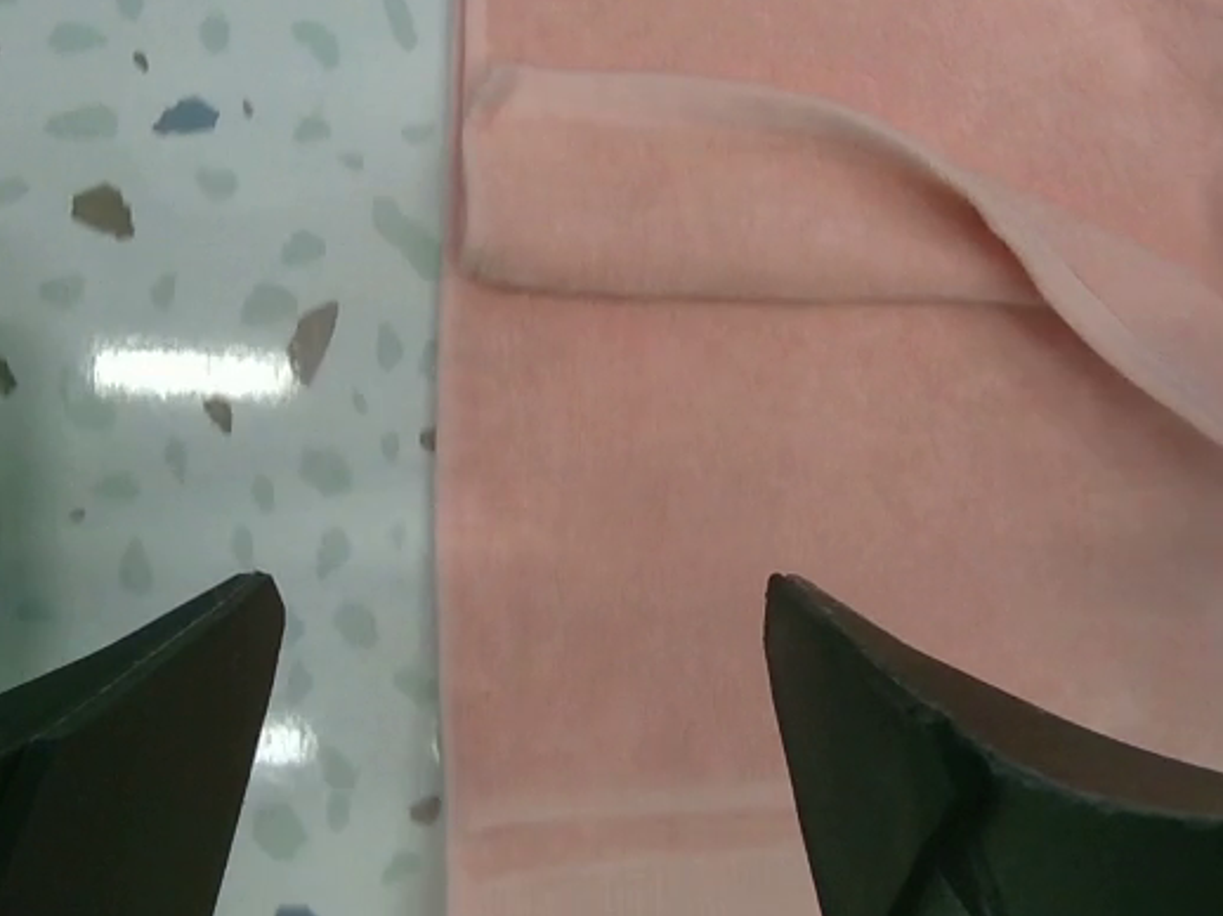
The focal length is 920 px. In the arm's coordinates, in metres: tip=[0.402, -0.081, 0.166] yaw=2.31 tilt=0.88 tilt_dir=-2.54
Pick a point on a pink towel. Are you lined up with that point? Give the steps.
Pink towel: at (879, 265)
Where the gripper would land if lowered straight down: (462, 527)
Gap right in the image ≈ 0.145 m
Gap up in the image ≈ 0.090 m
Image right, in the arm's axes = (cos(yaw), sin(yaw)) = (cos(2.31), sin(2.31)) = (-0.674, 0.739)
Image up, in the arm's axes = (-sin(yaw), cos(yaw)) = (-0.739, -0.674)
Move = gap right × image right + gap up × image up = 0.145 × (-0.674, 0.739) + 0.090 × (-0.739, -0.674) = (-0.164, 0.046) m
Target = tip + move = (0.402, -0.081) + (-0.164, 0.046) = (0.238, -0.035) m
Distance to move = √((-0.164)² + 0.046²) = 0.170 m
Lined up (within 0.02 m)? 0.170 ≥ 0.02, so no
